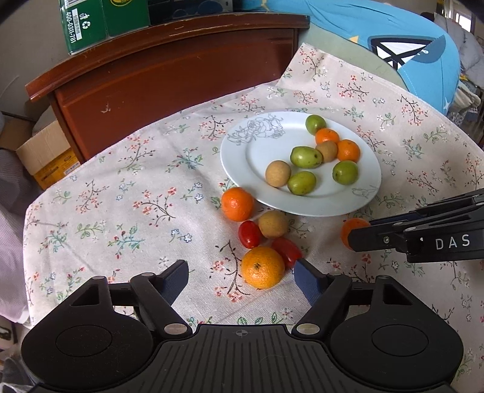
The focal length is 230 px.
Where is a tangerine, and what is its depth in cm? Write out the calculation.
Position in the image: (237, 202)
Endpoints: (221, 199), (253, 208)
Size in pixels = √((253 - 221)² + (208 - 199)²) = 33 px
Actual size ≈ 3.1 cm
Depth = focal length × actual size / size in pixels = 230 × 3.1 / 33 = 21.6 cm
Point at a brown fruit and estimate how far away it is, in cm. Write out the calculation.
Position in the image: (273, 223)
Endpoints: (259, 228), (287, 220)
Size in pixels = √((287 - 259)² + (228 - 220)²) = 29 px
Actual size ≈ 2.6 cm
Depth = focal length × actual size / size in pixels = 230 × 2.6 / 29 = 20.6 cm
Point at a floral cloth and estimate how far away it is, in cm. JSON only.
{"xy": [140, 208], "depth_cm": 23.9}
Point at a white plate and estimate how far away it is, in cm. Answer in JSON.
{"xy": [264, 138], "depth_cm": 30.4}
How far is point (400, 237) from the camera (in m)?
0.120
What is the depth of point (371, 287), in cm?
8.3
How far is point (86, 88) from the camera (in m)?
0.221
